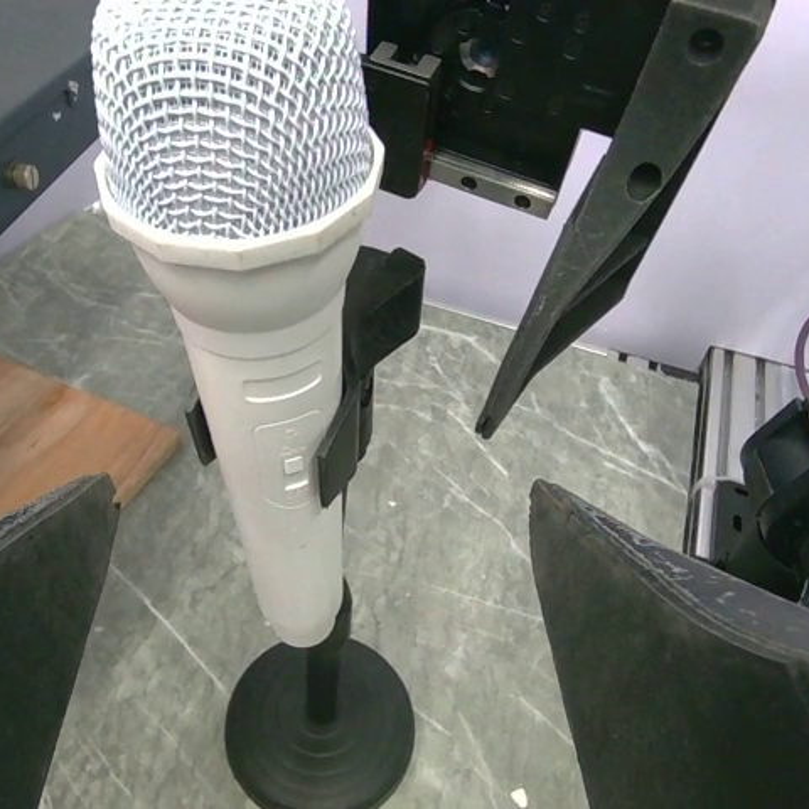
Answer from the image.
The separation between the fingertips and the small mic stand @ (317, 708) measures 290 mm.
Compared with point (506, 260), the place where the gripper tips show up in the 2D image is lower.
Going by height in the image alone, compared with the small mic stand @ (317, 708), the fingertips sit higher.
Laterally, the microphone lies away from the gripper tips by 10 mm to the left.
